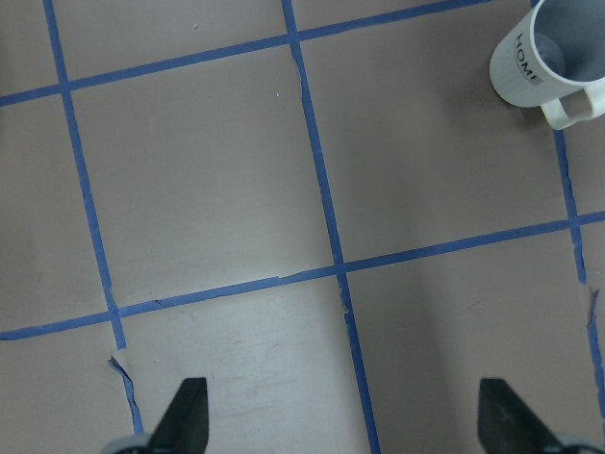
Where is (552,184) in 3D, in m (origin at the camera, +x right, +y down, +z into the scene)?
(0.252, -0.043, 0.445)

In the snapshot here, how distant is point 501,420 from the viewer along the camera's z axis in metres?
0.128

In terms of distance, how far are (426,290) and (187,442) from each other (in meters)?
0.369

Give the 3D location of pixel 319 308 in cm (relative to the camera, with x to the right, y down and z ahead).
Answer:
(1.8, 8.4, 46.0)

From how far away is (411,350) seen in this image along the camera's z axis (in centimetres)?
45.8

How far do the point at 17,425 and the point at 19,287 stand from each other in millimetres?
150

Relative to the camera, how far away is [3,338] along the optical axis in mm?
473

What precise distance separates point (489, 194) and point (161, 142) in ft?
1.108

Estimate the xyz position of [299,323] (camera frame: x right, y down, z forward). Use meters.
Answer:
(-0.003, 0.100, 0.461)

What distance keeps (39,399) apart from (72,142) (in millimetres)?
274

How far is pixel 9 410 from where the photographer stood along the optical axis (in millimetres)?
476

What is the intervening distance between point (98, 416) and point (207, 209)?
249mm

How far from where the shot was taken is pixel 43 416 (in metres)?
0.475

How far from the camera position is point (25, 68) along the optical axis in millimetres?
458

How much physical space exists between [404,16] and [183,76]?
0.230 meters

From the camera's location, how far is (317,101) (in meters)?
0.450

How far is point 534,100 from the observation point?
40.7 cm

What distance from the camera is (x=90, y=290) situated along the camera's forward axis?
467 millimetres
